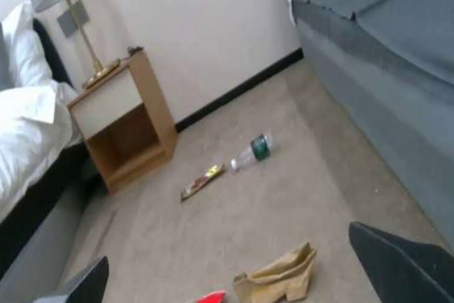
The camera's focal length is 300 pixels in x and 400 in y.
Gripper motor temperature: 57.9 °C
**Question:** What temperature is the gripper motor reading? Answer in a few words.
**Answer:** 57.9 °C

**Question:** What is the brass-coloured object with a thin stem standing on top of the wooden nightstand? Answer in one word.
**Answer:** Lamp

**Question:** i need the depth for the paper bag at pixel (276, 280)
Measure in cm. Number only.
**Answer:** 66.3

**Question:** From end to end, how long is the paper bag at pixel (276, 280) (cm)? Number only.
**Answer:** 16.8

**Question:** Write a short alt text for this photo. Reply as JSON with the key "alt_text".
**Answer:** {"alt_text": "Litter scattered on a beige bedroom carpet, seen between the dark jaws of a gripper"}

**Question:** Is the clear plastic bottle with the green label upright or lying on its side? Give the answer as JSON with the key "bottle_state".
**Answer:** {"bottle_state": "lying on its side"}

